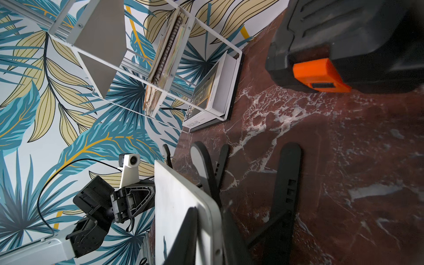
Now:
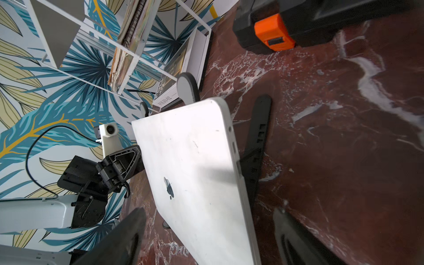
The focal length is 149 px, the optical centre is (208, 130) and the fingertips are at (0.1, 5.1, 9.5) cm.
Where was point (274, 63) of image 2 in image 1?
[319, 104]
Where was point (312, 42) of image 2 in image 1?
[381, 89]
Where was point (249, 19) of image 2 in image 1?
[286, 61]
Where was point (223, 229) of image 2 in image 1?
out of view
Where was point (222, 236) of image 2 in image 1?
out of view
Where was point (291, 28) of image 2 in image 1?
[348, 77]
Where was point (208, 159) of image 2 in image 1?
out of view
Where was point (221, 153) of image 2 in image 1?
out of view
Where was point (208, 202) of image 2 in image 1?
out of view
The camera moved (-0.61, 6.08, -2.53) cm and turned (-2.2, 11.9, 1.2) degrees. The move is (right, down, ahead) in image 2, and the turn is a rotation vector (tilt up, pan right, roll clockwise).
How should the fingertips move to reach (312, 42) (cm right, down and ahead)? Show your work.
In image 1: (381, 89)
Lens distortion: small, but non-square pixels can throw off triangulation
Depth by eye ~ 18.4 cm
Right of the camera ~ 12.9 cm
Down from the camera ~ -10.1 cm
From the fingertips = (right, down, depth) - fingertips = (12.9, -10.1, 18.4) - (0.1, 5.1, 9.5) = (12.8, -15.2, 8.9) cm
Between the fingers? no
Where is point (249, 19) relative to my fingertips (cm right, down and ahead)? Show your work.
In image 1: (286, 61)
Lens distortion: small, but non-square pixels can throw off triangulation
Depth by eye ~ 20.3 cm
Right of the camera ~ 5.6 cm
Down from the camera ~ -14.0 cm
From the fingertips = (right, down, depth) - fingertips = (5.6, -14.0, 20.3) - (0.1, 5.1, 9.5) = (5.5, -19.1, 10.8) cm
Between the fingers? no
